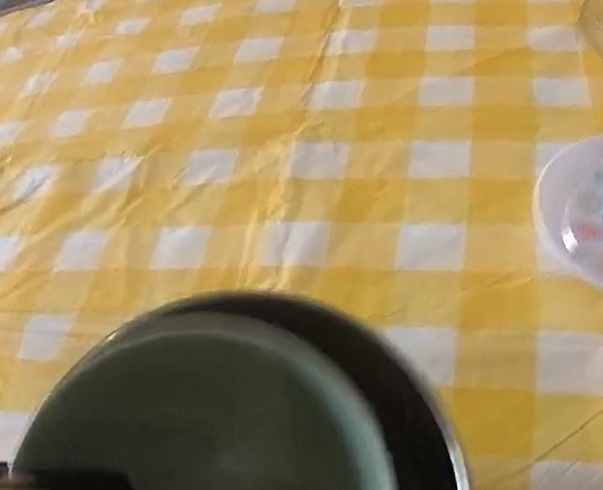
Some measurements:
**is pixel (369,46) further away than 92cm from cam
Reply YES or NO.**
NO

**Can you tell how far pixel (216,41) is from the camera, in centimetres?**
roughly 45.6cm

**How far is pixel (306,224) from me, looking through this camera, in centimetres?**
roughly 32.6cm

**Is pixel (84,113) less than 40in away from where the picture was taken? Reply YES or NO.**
YES

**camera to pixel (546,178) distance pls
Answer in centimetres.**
roughly 29.2cm

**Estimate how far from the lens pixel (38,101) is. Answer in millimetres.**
roughly 476mm

